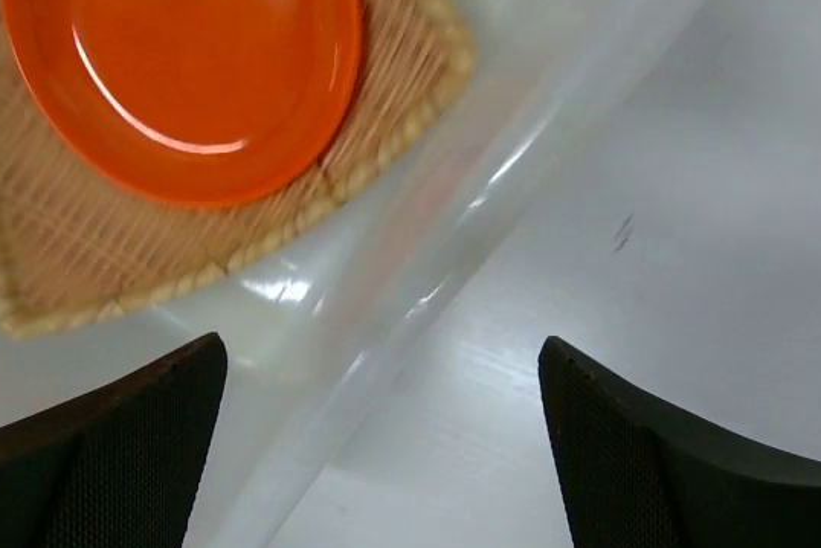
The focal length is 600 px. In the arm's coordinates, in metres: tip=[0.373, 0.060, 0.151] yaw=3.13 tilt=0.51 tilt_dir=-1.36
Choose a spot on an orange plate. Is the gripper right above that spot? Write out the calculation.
Orange plate: pixel (185, 46)
Spot straight below the gripper: (392, 314)
Offset right in the image ≈ -0.100 m
Offset up in the image ≈ 0.069 m
Image right, in the arm's axes = (cos(yaw), sin(yaw)) = (cos(3.13), sin(3.13)) = (-1.000, 0.012)
Image up, in the arm's axes = (-sin(yaw), cos(yaw)) = (-0.012, -1.000)
Move = offset right * image right + offset up * image up = -0.100 * (-1.000, 0.012) + 0.069 * (-0.012, -1.000) = (0.099, -0.070) m
Target = tip + move = (0.373, 0.060) + (0.099, -0.070) = (0.472, -0.010) m
Length of the move = sqrt(0.099^2 + (-0.070)^2) = 0.121 m
Lined up (within 0.02 m)? 0.121 >= 0.02, so no
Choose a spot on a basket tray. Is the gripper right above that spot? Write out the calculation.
Basket tray: pixel (101, 260)
Spot straight below the gripper: (392, 314)
Offset right in the image ≈ -0.142 m
Offset up in the image ≈ -0.021 m (measured parallel to the ground, though from here the point appears above the landing spot)
Image right, in the arm's axes = (cos(yaw), sin(yaw)) = (cos(3.13), sin(3.13)) = (-1.000, 0.012)
Image up, in the arm's axes = (-sin(yaw), cos(yaw)) = (-0.012, -1.000)
Move = offset right * image right + offset up * image up = -0.142 * (-1.000, 0.012) + (-0.021) * (-0.012, -1.000) = (0.142, 0.019) m
Target = tip + move = (0.373, 0.060) + (0.142, 0.019) = (0.515, 0.079) m
Length of the move = sqrt(0.142^2 + 0.019^2) = 0.143 m
Lined up (within 0.02 m)? 0.143 >= 0.02, so no
